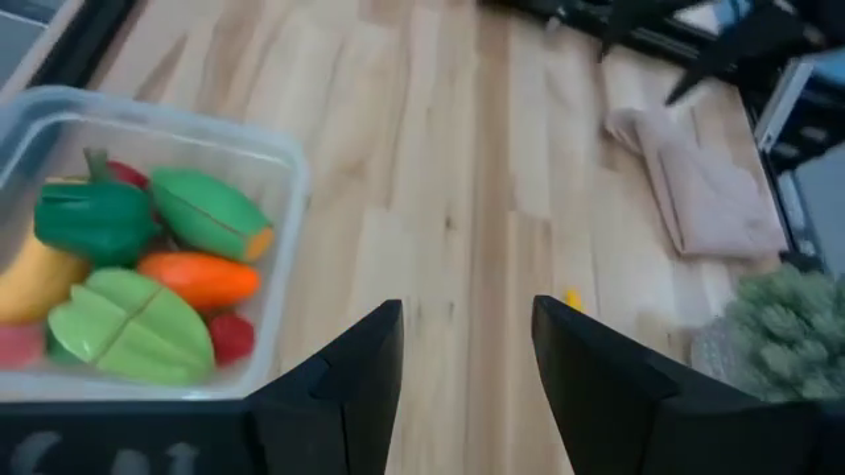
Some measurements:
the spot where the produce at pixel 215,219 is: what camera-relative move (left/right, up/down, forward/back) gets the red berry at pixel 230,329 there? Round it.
1 centimetre left, 7 centimetres up, 1 centimetre forward
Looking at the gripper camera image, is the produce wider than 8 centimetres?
no
